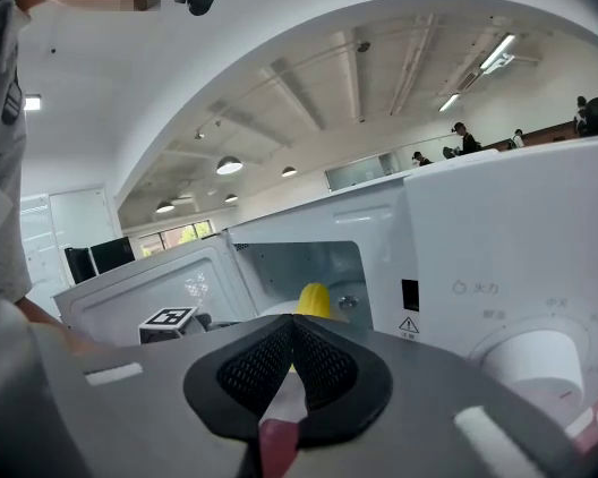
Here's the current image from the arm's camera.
> Find the depth of the spot at pixel (160, 195). Measure in m. Roughly is fine.
4.32 m
> Find the depth of the spot at pixel (194, 367). Measure in m. Roughly is fine.
0.05 m
> Find the depth of the spot at pixel (201, 201). Measure in m. Roughly is fine.
5.11 m
> Find the depth of the spot at pixel (256, 263). Measure in m. Roughly is fine.
0.36 m
> Find the depth of the spot at pixel (262, 250). Measure in m. Roughly is fine.
0.37 m
> Find the depth of the spot at pixel (307, 308). Measure in m. Roughly is fine.
0.24 m
